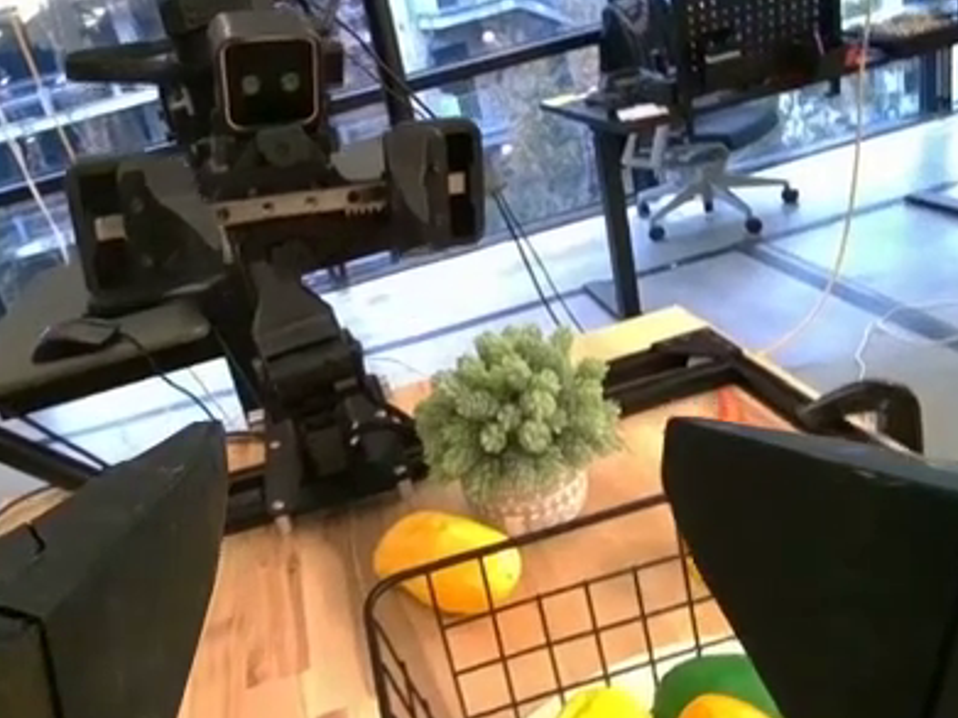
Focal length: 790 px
**Question:** Take the yellow toy lemon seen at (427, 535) as the reference point: in the frame, is the small potted plant up or down from it?
(A) down
(B) up
**Answer:** B

**Question:** Which lateral direction increases the gripper's distance from the small potted plant?
(A) right
(B) left
**Answer:** B

**Question:** If the gripper moves 900mm forward, will its fingertips overshoot the small potted plant?
(A) Yes
(B) No
**Answer:** A

**Question:** If we drive the gripper forward 800mm, do the fingertips go past the point where they'd be even with the yellow toy lemon?
(A) Yes
(B) No
**Answer:** A

